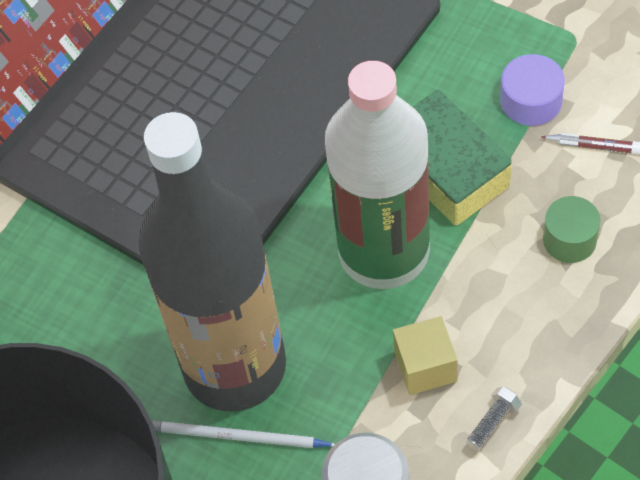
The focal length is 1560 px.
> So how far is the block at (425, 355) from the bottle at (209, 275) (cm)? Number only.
20.6
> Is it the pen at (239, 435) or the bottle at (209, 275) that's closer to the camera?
bottle
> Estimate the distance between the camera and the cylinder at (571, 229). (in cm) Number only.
113.4
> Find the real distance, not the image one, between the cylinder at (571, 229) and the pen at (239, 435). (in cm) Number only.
28.2
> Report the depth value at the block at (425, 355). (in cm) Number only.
108.4
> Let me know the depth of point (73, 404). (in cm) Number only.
109.2
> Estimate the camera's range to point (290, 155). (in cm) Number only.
120.2
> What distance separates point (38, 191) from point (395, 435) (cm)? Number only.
33.8
